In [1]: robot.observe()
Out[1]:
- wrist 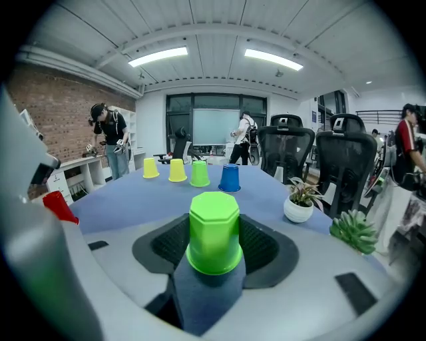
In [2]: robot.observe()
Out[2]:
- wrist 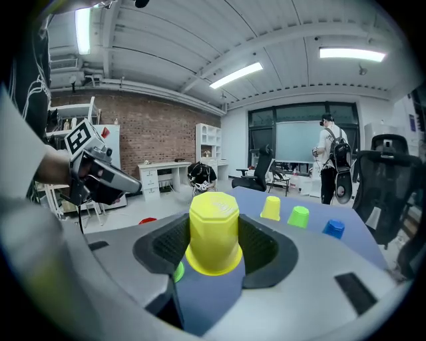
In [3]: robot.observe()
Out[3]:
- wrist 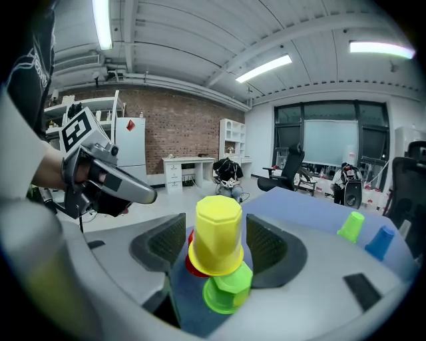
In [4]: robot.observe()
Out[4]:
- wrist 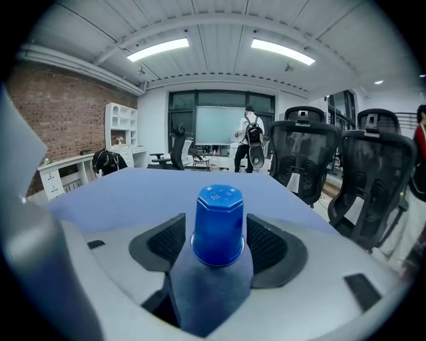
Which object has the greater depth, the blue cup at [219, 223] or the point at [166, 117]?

The point at [166, 117].

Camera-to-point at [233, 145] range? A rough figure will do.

Approx. 9 ft.

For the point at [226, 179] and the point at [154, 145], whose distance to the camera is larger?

The point at [154, 145].

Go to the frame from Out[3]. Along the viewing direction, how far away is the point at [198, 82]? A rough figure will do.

Approx. 8 ft.

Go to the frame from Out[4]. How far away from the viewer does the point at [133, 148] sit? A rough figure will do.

Approx. 7 ft.

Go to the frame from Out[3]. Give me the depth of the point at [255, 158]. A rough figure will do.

Approx. 12 ft.

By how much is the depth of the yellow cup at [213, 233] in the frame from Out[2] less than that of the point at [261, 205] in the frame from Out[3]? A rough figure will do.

1 ft.

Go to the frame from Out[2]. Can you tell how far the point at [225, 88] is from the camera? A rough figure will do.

Approx. 8 ft.

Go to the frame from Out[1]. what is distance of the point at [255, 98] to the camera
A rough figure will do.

Approx. 10 ft.

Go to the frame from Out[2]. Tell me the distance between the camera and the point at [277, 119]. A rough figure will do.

Approx. 9 ft.

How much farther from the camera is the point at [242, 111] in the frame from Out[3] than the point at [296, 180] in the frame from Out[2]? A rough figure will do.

4 ft.

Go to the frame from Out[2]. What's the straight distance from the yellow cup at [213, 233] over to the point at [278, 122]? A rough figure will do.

Approx. 12 ft.

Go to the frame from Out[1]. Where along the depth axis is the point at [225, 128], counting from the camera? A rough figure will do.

Approx. 11 ft.

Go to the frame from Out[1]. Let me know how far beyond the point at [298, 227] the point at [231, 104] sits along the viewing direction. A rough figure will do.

Approx. 10 ft.

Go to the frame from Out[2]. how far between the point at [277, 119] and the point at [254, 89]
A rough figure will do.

Approx. 4 ft.

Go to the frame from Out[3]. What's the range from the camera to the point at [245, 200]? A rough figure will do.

Approx. 6 ft.

